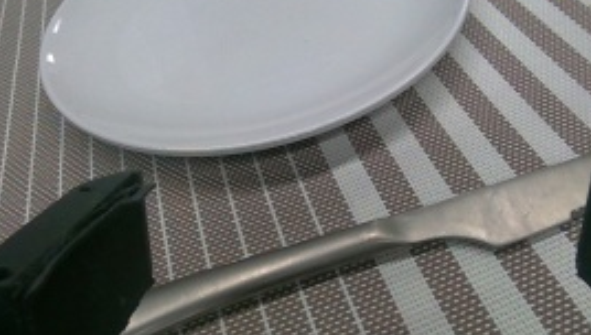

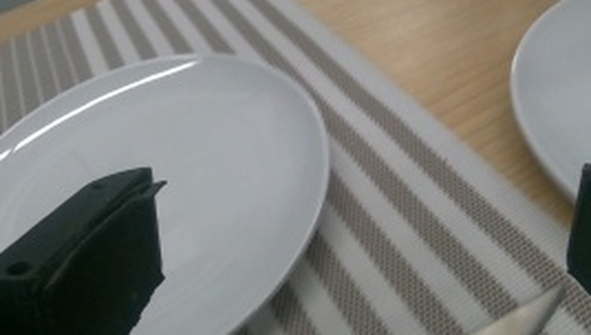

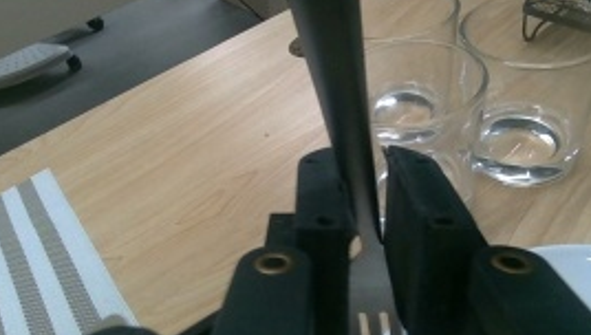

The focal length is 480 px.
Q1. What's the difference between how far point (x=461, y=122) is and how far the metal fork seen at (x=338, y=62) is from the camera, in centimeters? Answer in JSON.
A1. {"result_cm": 14.3}

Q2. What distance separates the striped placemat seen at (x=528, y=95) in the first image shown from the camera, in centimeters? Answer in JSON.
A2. {"result_cm": 17.9}

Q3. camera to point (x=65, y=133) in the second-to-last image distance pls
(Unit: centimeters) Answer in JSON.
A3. {"result_cm": 28.2}

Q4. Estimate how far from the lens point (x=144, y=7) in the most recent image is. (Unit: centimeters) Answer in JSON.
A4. {"result_cm": 219.0}

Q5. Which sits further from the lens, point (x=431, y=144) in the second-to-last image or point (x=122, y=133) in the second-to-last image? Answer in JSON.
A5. {"result": "point (x=122, y=133) in the second-to-last image"}

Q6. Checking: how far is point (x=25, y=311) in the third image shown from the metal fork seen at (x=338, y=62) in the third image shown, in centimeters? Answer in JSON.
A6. {"result_cm": 28.2}

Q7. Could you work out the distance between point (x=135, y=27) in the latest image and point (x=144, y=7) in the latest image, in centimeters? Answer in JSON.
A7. {"result_cm": 19.6}

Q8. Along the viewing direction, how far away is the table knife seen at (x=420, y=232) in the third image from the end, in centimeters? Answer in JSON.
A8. {"result_cm": 15.0}

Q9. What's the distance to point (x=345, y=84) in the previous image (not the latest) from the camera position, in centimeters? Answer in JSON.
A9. {"result_cm": 27.5}

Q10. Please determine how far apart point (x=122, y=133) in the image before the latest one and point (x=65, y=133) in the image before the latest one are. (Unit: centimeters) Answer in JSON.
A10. {"result_cm": 3.5}

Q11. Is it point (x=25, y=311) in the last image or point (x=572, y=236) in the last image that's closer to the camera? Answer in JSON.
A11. {"result": "point (x=572, y=236) in the last image"}

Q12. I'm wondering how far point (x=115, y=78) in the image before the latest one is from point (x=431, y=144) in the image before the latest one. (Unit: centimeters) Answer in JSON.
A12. {"result_cm": 19.3}

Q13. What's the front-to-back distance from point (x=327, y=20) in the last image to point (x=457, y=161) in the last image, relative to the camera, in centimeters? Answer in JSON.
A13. {"result_cm": 16.8}

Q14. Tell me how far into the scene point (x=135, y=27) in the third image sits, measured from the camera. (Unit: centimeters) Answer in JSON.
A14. {"result_cm": 204.7}

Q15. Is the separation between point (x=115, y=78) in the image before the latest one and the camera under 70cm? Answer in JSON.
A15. {"result": true}

